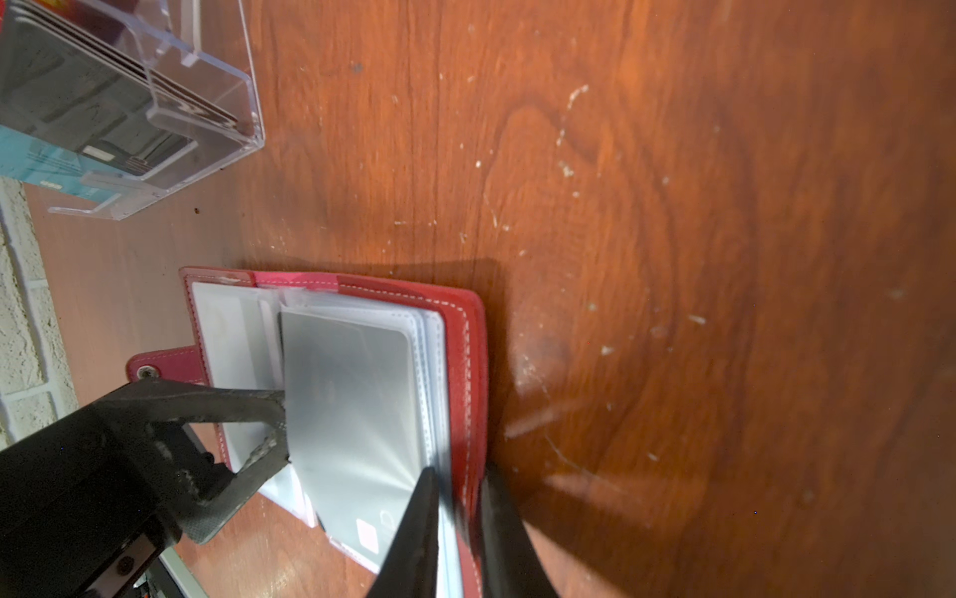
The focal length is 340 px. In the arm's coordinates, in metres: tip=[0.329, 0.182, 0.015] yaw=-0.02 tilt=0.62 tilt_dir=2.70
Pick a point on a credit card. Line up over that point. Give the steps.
Credit card: pixel (351, 394)
Spot straight below the gripper: (454, 483)
Error right in the image ≈ -0.033 m
Error up in the image ≈ 0.019 m
Image right, in the arm's axes = (cos(yaw), sin(yaw)) = (cos(-0.02), sin(-0.02)) = (1.000, -0.020)
Image up, in the arm's axes = (-sin(yaw), cos(yaw)) = (0.020, 1.000)
Move = error right · image right + error up · image up = -0.033 · (1.000, -0.020) + 0.019 · (0.020, 1.000) = (-0.033, 0.020) m
New position = tip + move = (0.329, 0.182) + (-0.033, 0.020) = (0.296, 0.202) m
Distance to move = √((-0.033)² + 0.020²) = 0.039 m
Lined up before moving (within 0.02 m)? 0.039 ≥ 0.02, so no
